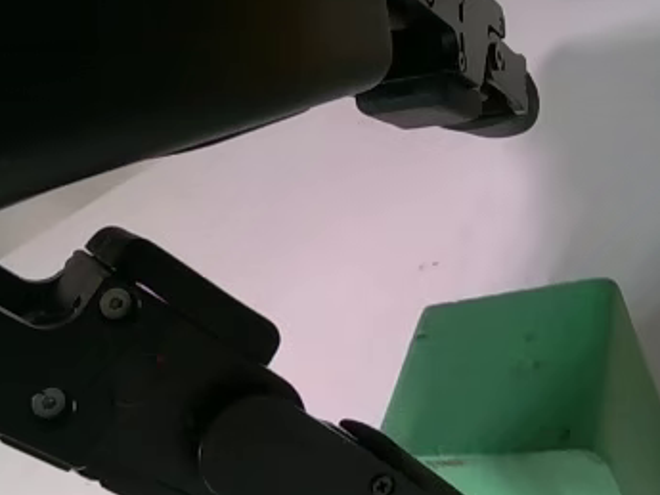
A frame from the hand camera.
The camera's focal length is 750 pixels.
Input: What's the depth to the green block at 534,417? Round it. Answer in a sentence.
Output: The estimated depth of the green block at 534,417 from the camera is 14 centimetres.
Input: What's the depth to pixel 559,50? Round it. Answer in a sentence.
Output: The estimated depth of pixel 559,50 from the camera is 36 centimetres.
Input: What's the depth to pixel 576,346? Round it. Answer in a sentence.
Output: The estimated depth of pixel 576,346 from the camera is 15 centimetres.
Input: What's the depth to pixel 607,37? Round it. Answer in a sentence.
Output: The estimated depth of pixel 607,37 from the camera is 35 centimetres.
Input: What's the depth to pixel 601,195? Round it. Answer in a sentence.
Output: The estimated depth of pixel 601,195 from the camera is 27 centimetres.
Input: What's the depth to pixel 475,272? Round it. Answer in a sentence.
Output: The estimated depth of pixel 475,272 from the camera is 27 centimetres.
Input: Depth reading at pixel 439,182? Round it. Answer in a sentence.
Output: The distance from the camera to pixel 439,182 comes out to 33 centimetres.
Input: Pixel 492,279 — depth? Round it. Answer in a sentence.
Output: The estimated depth of pixel 492,279 from the camera is 26 centimetres.
